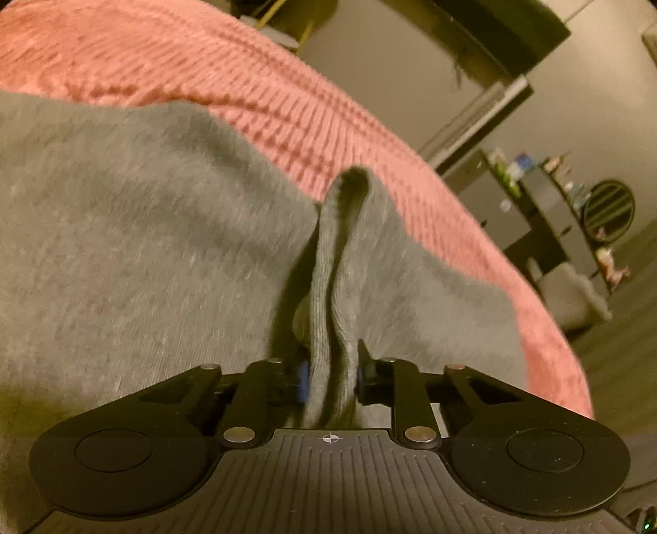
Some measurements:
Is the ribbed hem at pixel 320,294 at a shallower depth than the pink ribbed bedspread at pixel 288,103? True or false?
true
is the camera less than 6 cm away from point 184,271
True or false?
false
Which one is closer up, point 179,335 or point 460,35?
point 179,335
